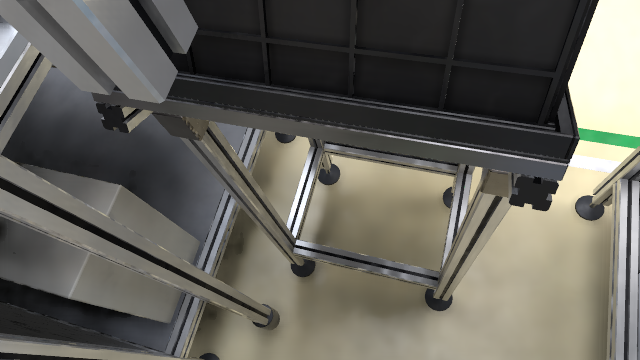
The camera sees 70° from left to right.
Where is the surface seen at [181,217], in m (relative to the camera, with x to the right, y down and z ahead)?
(-0.349, 0.095, 1.147)

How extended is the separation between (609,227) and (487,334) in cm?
44.2

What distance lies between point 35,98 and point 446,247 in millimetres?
1269

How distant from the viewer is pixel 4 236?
0.779 m

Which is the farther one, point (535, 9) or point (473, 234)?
point (473, 234)

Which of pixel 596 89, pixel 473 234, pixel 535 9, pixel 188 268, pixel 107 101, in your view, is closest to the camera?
pixel 535 9

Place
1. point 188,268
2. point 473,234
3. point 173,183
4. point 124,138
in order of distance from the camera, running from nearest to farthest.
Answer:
point 473,234
point 188,268
point 173,183
point 124,138

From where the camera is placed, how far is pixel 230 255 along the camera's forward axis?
4.401 feet

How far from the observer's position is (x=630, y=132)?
1.312 metres

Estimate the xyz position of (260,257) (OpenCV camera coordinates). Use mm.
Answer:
(-173, 226, 1325)

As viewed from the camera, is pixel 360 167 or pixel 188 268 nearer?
pixel 188 268

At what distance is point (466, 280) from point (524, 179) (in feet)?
3.071

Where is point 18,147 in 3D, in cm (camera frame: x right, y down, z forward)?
(-87.2, -9.4, 131.5)

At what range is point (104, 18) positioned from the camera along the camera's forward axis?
17.5 centimetres

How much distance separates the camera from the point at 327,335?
3.973 feet

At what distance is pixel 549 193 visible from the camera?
35.0cm

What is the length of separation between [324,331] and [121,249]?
2.590ft

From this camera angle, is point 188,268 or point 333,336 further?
point 333,336

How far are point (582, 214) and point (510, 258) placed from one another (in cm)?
23.1

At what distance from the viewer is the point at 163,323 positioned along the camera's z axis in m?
1.045

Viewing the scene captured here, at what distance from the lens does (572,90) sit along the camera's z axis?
4.567 ft

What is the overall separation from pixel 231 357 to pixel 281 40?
1.059 metres

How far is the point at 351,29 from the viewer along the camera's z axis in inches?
13.69
